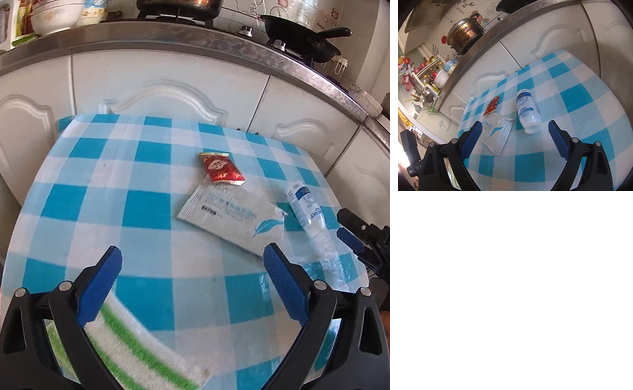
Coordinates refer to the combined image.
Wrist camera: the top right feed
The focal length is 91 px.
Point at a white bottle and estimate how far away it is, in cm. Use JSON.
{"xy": [528, 111], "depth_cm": 15.0}
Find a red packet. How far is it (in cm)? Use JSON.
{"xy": [492, 105], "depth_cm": 26.8}
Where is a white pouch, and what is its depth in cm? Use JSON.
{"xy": [498, 132], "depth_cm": 18.6}
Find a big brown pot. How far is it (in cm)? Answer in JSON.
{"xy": [465, 36], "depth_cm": 39.3}
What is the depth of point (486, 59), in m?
0.350
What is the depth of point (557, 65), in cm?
24.5
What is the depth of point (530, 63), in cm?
36.3
